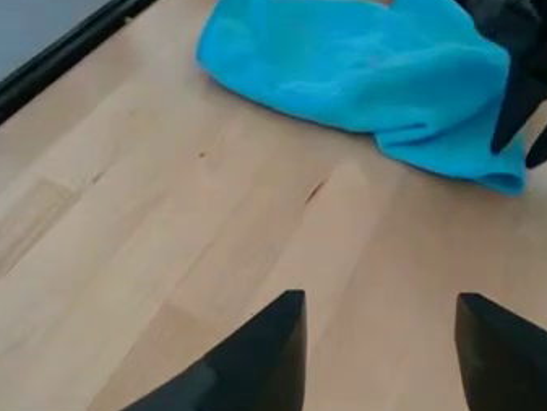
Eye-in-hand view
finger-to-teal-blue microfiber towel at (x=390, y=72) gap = 34.2 cm
